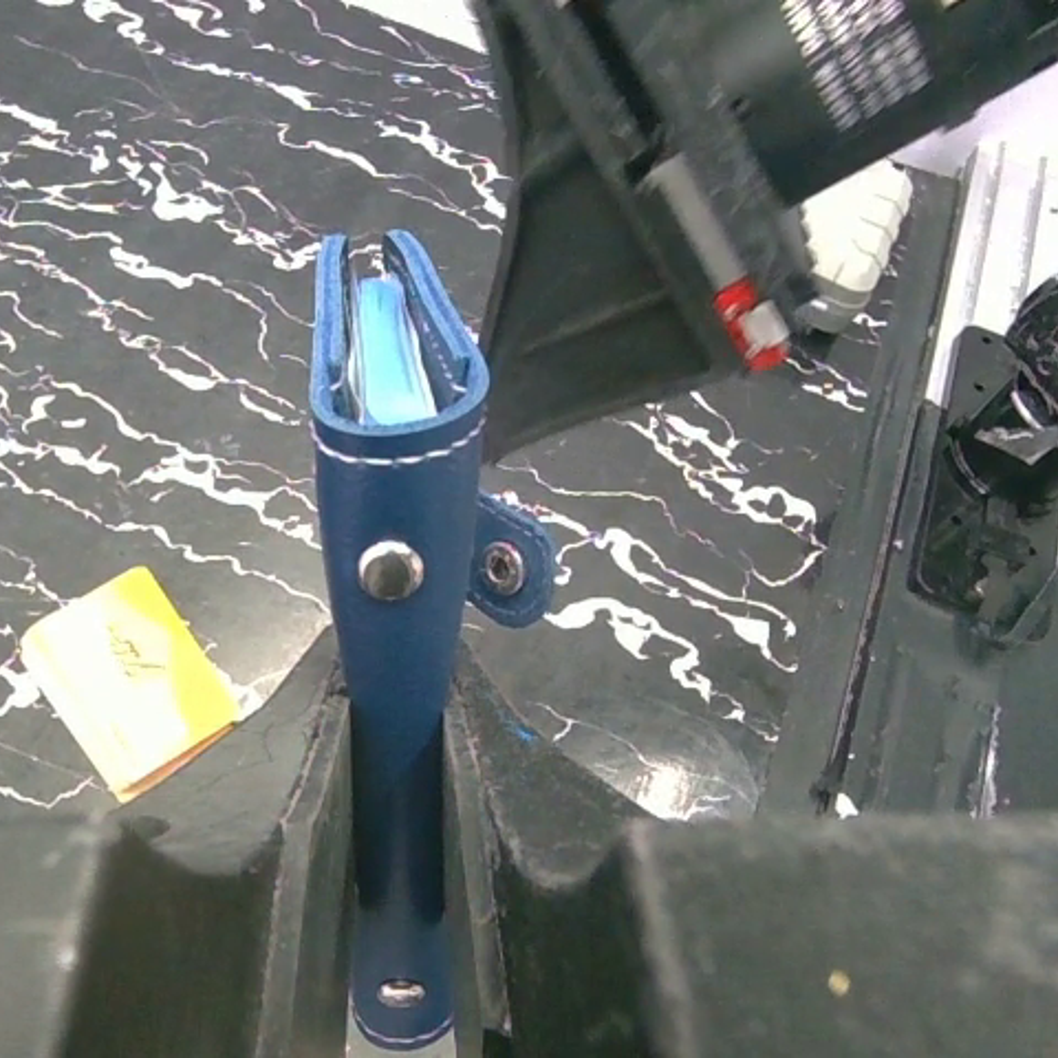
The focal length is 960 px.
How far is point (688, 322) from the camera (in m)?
0.21
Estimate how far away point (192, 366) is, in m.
0.51
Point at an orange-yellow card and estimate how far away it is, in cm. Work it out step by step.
Location: (133, 684)
Edge pixels: (66, 723), (192, 637)
Apparent size = √((192 − 66)² + (723 − 637)²) = 153 px
Real size ≈ 6.3 cm
Distance = focal length × real size / apparent size = 960 × 6.3 / 153 = 39.5 cm
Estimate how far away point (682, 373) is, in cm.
22.7
